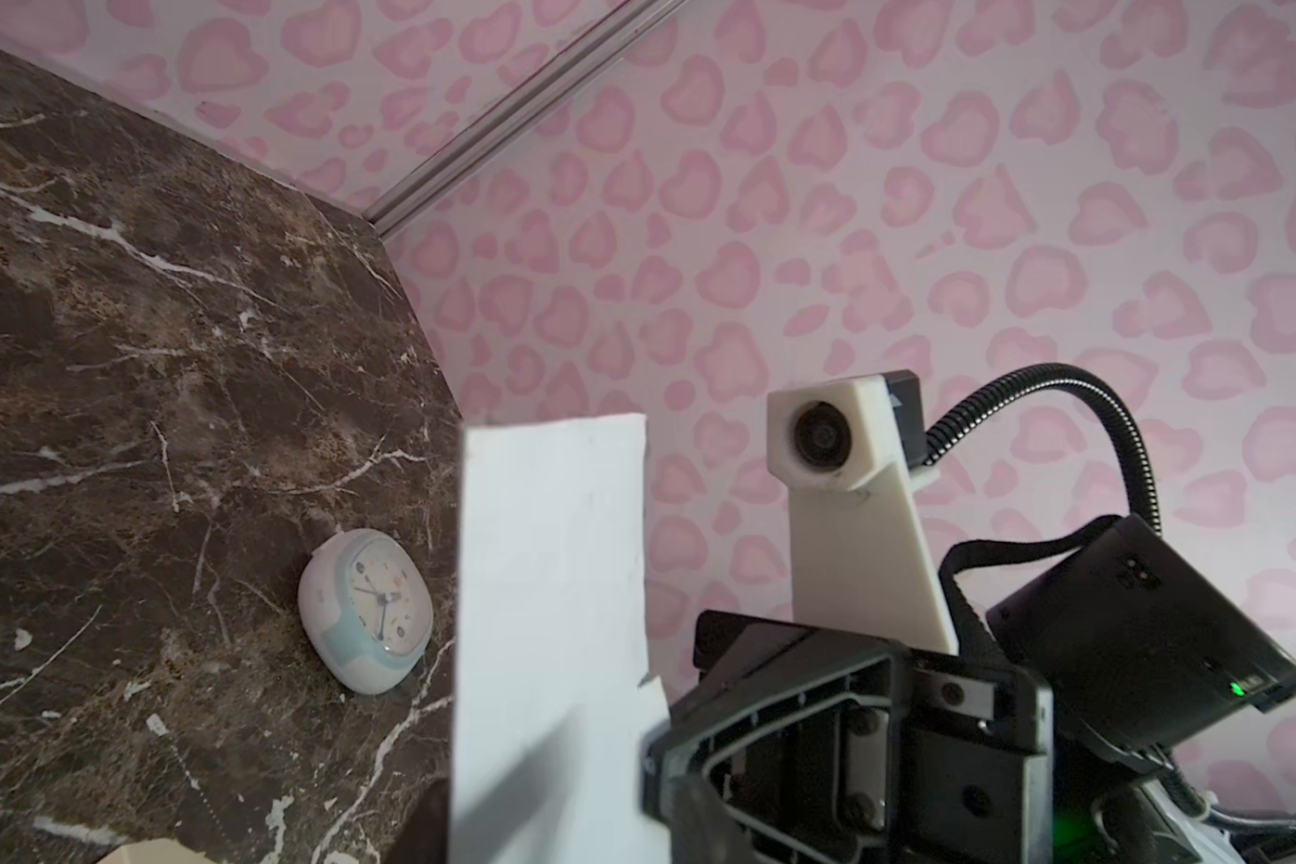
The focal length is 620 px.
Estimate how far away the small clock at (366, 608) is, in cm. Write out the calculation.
True size: about 9.7 cm
Edge pixels: (325, 543), (406, 673)
Size in the image = sqrt((406 - 325)^2 + (673 - 543)^2) = 153 px
Depth = focal length * true size / size in the image = 620 * 9.7 / 153 = 39.3 cm
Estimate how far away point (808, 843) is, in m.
0.159
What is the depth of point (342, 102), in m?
0.630
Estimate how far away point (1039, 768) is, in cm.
16.0
